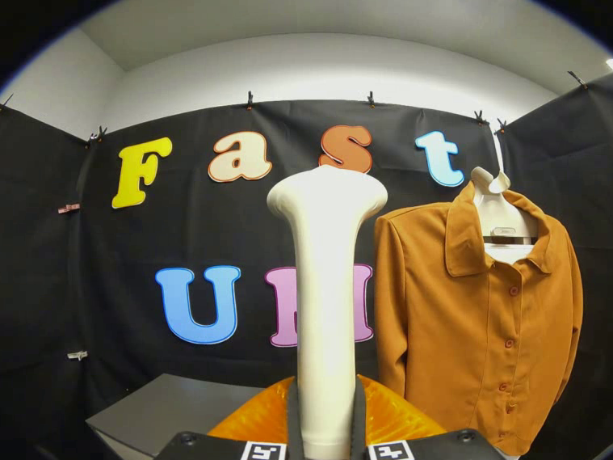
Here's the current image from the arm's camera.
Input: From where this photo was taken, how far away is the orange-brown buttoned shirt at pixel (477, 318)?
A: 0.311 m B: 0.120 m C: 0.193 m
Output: A
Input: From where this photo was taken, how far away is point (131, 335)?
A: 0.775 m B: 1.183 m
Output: A
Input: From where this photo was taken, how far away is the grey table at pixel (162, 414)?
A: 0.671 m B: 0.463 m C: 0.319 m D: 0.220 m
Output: C
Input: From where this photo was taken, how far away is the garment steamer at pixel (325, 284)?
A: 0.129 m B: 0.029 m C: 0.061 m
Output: A
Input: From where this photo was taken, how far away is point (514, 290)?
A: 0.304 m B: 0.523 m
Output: A
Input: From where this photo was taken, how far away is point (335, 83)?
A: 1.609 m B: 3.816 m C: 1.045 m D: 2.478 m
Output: C
